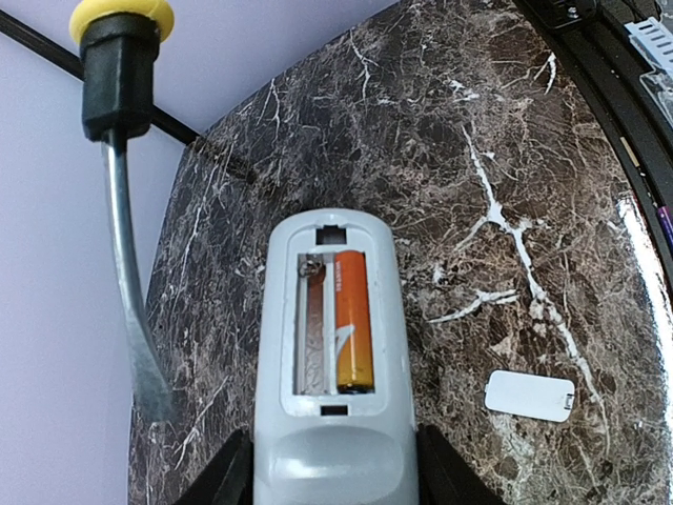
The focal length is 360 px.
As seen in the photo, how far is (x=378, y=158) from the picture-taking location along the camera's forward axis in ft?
1.202

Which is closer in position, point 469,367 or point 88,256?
point 469,367

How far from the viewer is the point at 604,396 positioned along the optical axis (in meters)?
0.168

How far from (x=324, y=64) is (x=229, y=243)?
0.312 metres

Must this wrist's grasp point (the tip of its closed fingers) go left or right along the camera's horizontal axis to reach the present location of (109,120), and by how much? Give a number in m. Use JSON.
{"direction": "left", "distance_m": 0.034}

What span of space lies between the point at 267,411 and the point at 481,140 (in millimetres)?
294

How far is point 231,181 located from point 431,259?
37.0cm

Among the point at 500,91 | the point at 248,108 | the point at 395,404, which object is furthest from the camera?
the point at 248,108

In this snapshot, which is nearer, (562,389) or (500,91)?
(562,389)

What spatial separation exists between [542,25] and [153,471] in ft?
2.478

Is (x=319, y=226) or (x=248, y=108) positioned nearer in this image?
(x=319, y=226)

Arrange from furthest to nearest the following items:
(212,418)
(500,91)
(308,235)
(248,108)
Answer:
(248,108) > (212,418) > (500,91) > (308,235)

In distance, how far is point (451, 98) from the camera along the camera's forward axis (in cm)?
33.1

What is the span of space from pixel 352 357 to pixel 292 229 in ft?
0.160

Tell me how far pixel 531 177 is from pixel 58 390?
69.6cm

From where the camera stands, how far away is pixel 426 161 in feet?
1.064

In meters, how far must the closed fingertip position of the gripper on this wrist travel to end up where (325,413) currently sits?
0.015

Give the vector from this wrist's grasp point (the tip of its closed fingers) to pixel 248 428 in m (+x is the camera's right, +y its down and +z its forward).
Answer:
(-0.085, 0.128, 0.248)

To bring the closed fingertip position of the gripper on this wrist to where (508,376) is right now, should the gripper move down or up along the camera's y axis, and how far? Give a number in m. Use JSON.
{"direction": "down", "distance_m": 0.028}

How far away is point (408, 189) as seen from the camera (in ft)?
1.067

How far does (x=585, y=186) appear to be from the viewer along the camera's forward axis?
0.720 feet

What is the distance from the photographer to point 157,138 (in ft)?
2.482

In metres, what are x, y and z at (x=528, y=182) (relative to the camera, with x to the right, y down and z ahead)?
(0.159, -0.056, 0.252)

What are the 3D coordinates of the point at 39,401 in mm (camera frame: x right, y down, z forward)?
(-462, 236, 415)

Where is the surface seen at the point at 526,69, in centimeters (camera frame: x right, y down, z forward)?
(19.3, -17.9, 28.3)

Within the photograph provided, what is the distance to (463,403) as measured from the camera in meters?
0.227

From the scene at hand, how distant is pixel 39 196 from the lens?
50.3 cm
